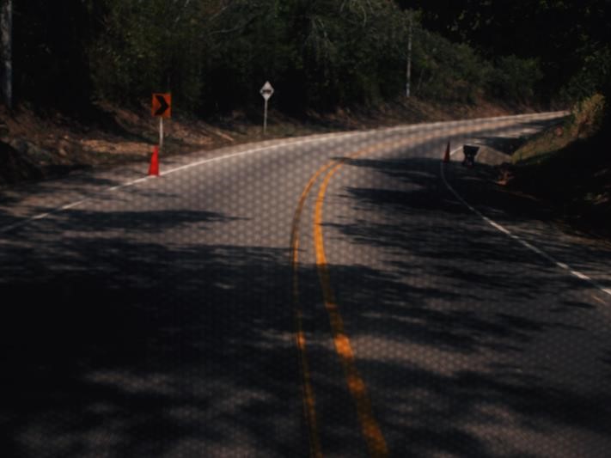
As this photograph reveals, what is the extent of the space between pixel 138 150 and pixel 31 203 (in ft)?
46.5

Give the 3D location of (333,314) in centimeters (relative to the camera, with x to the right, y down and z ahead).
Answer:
(28, 85, 819)

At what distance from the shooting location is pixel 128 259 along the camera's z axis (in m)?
10.4

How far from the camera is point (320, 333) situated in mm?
7407

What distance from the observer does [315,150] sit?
110 ft

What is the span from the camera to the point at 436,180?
2558 cm

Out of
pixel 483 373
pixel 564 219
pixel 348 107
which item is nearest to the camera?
pixel 483 373

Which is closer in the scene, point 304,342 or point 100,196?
point 304,342

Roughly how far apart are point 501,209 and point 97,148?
1460 cm

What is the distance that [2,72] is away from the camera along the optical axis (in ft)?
86.5

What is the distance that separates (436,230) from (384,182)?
27.5 feet

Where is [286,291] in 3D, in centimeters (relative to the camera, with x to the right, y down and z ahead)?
(-21, 69, 905)

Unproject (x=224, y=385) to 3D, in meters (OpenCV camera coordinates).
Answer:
(-0.59, 1.13, 5.92)

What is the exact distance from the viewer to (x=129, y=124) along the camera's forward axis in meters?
34.2

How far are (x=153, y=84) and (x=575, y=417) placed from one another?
3368cm

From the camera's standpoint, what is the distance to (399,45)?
5931 cm

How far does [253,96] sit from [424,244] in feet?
128

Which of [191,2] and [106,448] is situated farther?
[191,2]

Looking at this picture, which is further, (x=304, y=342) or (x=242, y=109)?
(x=242, y=109)

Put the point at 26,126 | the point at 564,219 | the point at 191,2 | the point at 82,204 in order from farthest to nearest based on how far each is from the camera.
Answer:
the point at 191,2
the point at 26,126
the point at 564,219
the point at 82,204

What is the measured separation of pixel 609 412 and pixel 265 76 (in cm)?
4675

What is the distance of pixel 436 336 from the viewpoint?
24.9 feet

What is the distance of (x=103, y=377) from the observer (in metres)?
6.00
